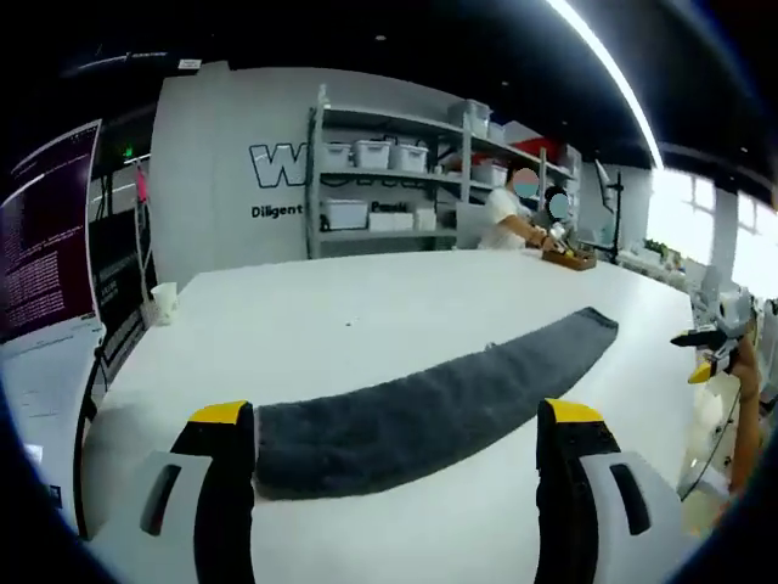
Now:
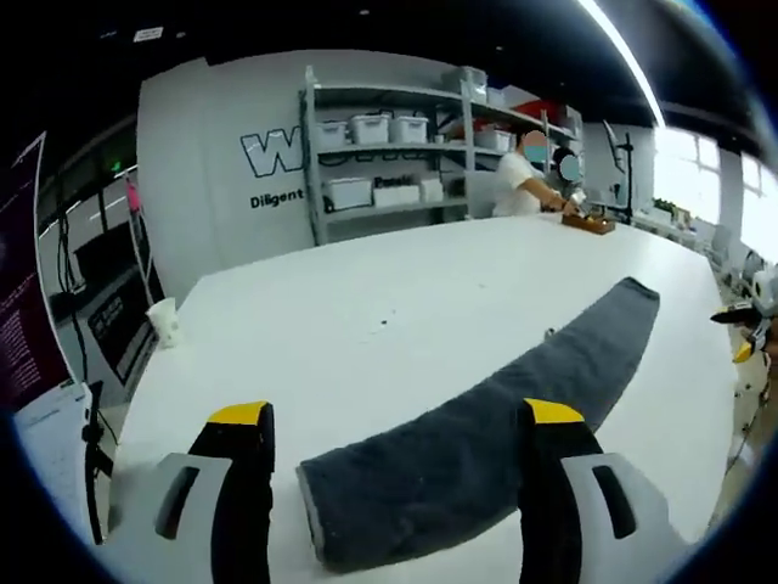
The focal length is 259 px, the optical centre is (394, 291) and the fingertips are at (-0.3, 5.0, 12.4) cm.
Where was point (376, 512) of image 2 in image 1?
[307, 451]
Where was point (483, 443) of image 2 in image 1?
[404, 416]
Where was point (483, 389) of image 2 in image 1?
[414, 379]
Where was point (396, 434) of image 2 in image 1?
[337, 399]
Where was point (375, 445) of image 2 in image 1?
[317, 405]
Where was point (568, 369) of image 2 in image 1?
[497, 374]
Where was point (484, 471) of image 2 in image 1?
[398, 437]
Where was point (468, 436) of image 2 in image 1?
[391, 409]
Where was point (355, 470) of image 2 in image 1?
[298, 418]
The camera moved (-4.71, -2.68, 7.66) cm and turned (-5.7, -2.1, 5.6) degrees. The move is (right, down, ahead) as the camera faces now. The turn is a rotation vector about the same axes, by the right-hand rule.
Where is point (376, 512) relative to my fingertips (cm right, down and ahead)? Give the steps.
Same point in image 1: (307, 451)
Lens distortion: too large to triangulate
Depth ≈ 13.4 cm
Right of the camera ≈ -1.3 cm
Down from the camera ≈ 15.9 cm
Offset = (right, down, depth) - fingertips = (-1.3, 15.9, 13.4) - (-0.3, 5.0, 12.4) = (-1.0, 10.9, 1.0) cm
Between the fingers? no
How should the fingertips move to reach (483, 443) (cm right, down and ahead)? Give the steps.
Same point in image 1: (404, 416)
Lens distortion: too large to triangulate
Depth ≈ 18.8 cm
Right of the camera ≈ 7.8 cm
Down from the camera ≈ 13.3 cm
Offset = (right, down, depth) - fingertips = (7.8, 13.3, 18.8) - (-0.3, 5.0, 12.4) = (8.1, 8.3, 6.4) cm
Between the fingers? no
